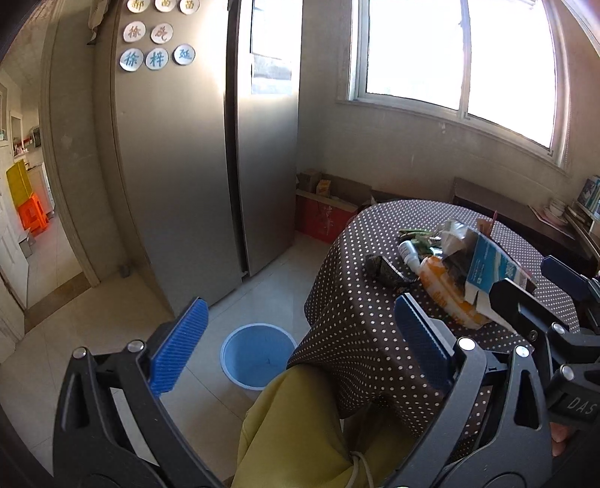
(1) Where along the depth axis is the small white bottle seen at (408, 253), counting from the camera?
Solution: 13.0 inches.
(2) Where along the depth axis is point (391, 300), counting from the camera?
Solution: 10.9 inches.
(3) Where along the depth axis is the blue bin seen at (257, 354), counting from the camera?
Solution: 31.6 inches.
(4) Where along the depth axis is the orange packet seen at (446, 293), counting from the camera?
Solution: 9.4 inches.
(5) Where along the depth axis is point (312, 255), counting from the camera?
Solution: 59.8 inches.
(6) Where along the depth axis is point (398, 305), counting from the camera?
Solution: 4.2 inches.
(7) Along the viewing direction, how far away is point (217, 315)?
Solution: 41.5 inches.
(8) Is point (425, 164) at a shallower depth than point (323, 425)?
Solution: No.
